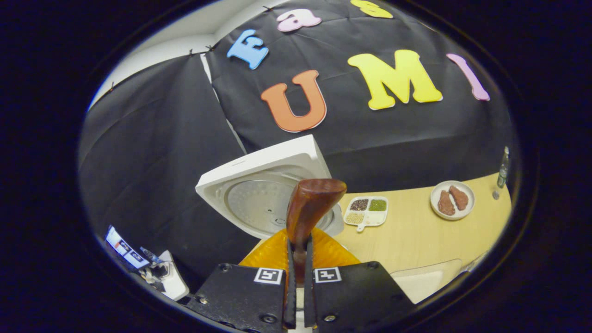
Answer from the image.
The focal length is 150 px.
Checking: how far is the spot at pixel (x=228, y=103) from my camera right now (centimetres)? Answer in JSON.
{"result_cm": 64.1}
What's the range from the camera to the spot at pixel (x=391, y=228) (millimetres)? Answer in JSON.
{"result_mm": 377}
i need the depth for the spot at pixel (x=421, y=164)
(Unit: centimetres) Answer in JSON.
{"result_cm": 48.9}
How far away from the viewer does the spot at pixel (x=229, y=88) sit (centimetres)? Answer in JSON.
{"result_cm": 59.8}
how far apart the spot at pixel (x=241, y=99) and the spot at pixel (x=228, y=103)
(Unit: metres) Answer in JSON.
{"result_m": 0.076}
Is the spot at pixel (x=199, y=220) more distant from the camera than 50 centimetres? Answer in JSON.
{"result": true}
